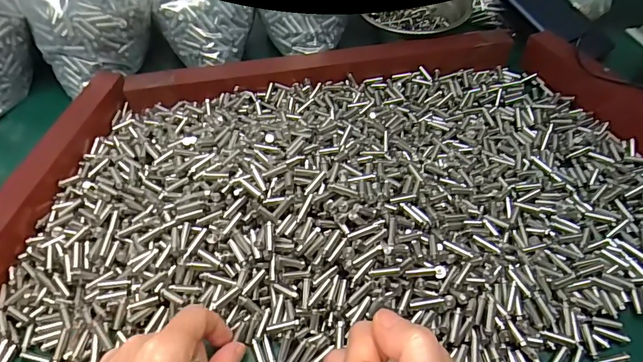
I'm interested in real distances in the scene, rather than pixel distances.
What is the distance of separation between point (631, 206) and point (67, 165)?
0.466 m

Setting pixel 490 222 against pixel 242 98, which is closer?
pixel 490 222

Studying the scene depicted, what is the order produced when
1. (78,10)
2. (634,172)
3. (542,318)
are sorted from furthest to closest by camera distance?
(78,10) > (634,172) > (542,318)

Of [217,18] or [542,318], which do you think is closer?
[542,318]

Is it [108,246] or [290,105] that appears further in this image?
[290,105]

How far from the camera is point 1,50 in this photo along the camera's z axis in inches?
16.35

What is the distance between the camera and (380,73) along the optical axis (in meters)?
0.439

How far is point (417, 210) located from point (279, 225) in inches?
3.87

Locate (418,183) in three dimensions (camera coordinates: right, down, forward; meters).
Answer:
(0.074, 0.002, 0.320)

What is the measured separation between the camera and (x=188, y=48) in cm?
44.8

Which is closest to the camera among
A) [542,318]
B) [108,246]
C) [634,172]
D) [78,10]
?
[542,318]

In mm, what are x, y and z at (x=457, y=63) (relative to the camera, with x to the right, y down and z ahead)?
(143, -123, 444)

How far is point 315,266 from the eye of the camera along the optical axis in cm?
26.9

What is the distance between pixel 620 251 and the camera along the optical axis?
12.07 inches

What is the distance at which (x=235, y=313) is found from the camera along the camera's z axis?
28.3 centimetres

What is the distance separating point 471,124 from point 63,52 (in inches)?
16.02

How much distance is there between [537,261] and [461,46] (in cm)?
24.2

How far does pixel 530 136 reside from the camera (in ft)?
1.264

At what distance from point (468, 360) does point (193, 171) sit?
229mm

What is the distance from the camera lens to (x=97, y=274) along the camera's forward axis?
29.8cm

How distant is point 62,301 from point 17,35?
29.6 centimetres

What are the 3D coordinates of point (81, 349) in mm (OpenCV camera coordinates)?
(-155, 109, 272)

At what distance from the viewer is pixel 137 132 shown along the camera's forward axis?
1.233 feet
